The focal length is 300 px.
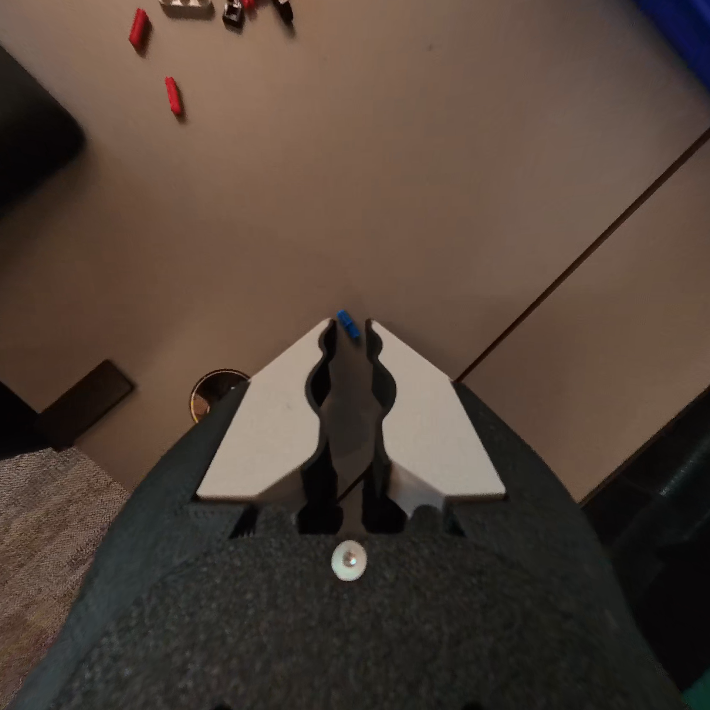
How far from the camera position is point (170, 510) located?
0.060 metres

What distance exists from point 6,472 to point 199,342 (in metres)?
1.130

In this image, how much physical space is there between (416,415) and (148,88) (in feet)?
0.625

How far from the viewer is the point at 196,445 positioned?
74mm

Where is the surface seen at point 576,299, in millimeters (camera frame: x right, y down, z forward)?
(125, -31, 168)

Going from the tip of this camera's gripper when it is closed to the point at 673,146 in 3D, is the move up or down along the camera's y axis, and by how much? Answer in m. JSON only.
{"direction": "up", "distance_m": 0.104}

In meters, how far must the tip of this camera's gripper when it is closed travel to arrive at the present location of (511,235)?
0.100

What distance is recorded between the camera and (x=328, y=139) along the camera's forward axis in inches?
5.90

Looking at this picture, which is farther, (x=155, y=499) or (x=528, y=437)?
(x=528, y=437)

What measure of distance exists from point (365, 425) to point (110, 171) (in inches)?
6.82

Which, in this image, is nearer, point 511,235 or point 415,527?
point 415,527

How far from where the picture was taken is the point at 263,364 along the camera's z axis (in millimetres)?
151

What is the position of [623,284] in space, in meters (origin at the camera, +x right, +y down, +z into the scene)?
(0.154, -0.041, 0.171)

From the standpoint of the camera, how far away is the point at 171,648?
0.041m

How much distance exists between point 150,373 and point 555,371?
0.215 meters

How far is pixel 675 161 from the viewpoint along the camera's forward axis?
17.1 centimetres

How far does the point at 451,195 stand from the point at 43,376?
0.219 m

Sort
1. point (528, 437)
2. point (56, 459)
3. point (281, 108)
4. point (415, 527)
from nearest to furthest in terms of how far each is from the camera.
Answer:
point (415, 527) → point (281, 108) → point (528, 437) → point (56, 459)

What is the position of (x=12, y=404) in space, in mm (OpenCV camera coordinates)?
(-159, 23, 139)

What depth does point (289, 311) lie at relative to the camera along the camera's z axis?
152 millimetres

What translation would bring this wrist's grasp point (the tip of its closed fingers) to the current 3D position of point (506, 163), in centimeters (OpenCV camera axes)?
(8.2, -8.8, 0.8)

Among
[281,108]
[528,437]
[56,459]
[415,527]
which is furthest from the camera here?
[56,459]

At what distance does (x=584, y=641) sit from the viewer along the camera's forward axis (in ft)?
0.135

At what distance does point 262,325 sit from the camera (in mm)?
150

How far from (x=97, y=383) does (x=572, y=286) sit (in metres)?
0.251

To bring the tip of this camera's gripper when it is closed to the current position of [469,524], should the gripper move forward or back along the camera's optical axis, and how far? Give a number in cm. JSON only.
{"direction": "back", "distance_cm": 9.4}

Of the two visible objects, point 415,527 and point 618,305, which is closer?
point 415,527
